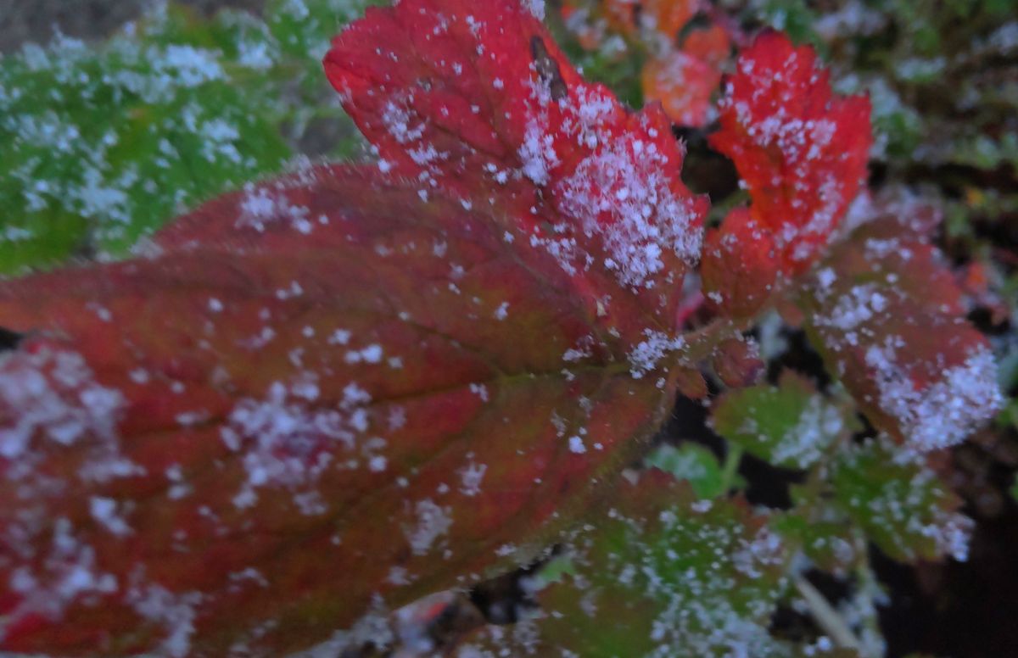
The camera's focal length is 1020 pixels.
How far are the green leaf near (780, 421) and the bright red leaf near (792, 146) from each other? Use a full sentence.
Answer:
The 3D distance between the green leaf near (780, 421) and the bright red leaf near (792, 146) comes to 1.5 inches.
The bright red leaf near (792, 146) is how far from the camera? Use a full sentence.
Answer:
The z-distance from the camera to the bright red leaf near (792, 146) is 4.5 inches.
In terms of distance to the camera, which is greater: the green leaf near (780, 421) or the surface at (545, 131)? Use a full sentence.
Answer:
Comparing the surface at (545, 131) and the green leaf near (780, 421), the more distant object is the green leaf near (780, 421).
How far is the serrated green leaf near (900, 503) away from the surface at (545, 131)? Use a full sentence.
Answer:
The serrated green leaf near (900, 503) and the surface at (545, 131) are 2.9 inches apart.
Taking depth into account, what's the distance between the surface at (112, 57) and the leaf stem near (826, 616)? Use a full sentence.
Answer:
The segment joining the surface at (112, 57) and the leaf stem near (826, 616) has a length of 4.7 inches.
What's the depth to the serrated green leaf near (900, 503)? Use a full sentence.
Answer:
The camera is separated from the serrated green leaf near (900, 503) by 5.2 inches.
